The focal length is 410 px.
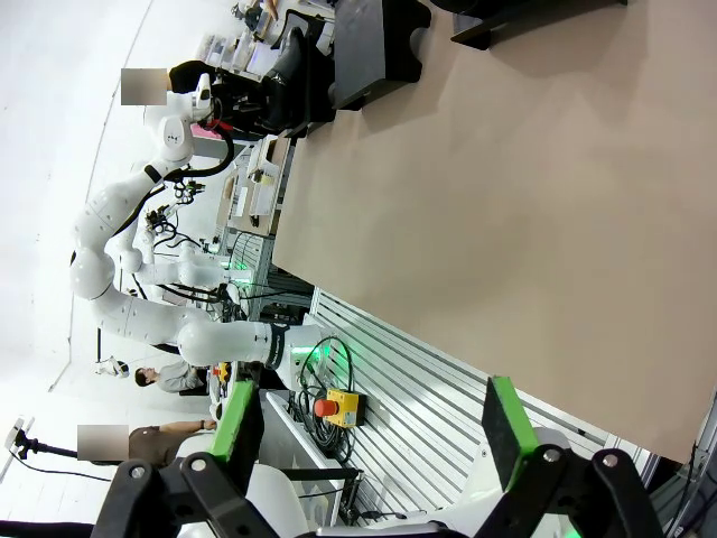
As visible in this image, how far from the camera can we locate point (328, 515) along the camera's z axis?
842mm

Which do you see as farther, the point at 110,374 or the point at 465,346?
the point at 110,374

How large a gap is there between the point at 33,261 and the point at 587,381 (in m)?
5.56

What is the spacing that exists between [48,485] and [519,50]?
375.6cm

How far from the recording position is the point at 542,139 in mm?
374

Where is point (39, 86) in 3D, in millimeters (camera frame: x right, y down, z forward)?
(-4023, -2396, 3543)

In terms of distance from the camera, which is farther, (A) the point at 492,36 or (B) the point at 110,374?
(B) the point at 110,374

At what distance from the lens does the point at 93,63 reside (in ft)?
12.58

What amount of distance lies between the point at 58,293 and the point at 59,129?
2039mm

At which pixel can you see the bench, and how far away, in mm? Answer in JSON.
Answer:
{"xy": [504, 224], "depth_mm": 411}

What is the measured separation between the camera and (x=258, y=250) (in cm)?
211.0

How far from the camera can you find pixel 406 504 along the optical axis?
68.2 cm

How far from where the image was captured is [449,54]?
0.54m

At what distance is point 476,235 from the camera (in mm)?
450

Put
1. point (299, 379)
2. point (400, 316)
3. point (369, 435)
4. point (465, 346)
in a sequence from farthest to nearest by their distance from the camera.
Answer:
point (299, 379), point (369, 435), point (400, 316), point (465, 346)

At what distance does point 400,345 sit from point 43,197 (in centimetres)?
512.5

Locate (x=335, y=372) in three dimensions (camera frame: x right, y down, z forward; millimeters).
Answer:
(-62, 246, 1029)

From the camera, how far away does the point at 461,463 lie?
58.0 cm
